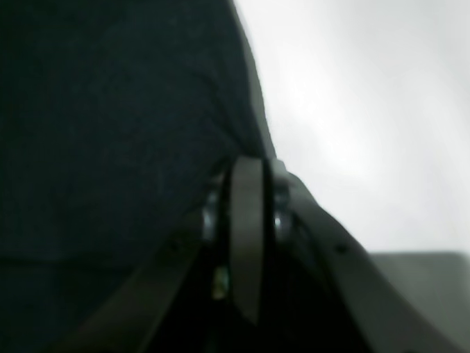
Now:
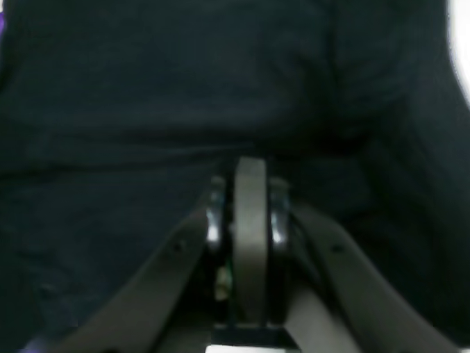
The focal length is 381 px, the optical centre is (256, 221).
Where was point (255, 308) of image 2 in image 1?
on the gripper
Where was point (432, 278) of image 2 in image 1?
out of view
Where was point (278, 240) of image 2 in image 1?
moved
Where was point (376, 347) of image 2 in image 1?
on the gripper
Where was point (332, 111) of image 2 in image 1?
out of view
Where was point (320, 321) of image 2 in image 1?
on the gripper
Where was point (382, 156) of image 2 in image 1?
out of view
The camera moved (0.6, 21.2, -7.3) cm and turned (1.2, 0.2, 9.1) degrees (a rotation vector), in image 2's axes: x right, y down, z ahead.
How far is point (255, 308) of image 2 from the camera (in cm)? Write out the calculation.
In image 1: it moves with the camera, so can't triangulate
Depth ≈ 9.6 cm
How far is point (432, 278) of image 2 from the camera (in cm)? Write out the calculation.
In image 1: out of view, so can't triangulate
Depth ≈ 15.9 cm
